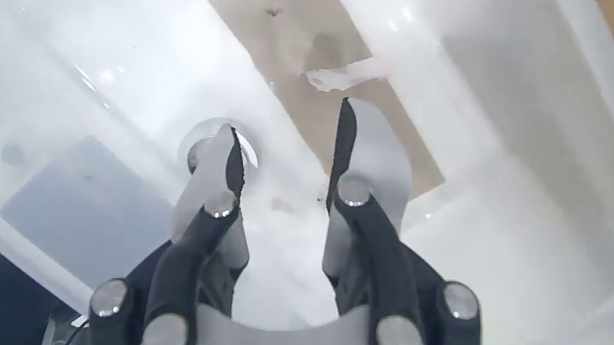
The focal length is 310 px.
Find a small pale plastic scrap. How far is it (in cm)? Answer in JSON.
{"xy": [346, 75], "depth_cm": 17.5}
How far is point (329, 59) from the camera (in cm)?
17.3
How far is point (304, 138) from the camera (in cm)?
19.0
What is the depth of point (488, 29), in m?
0.165
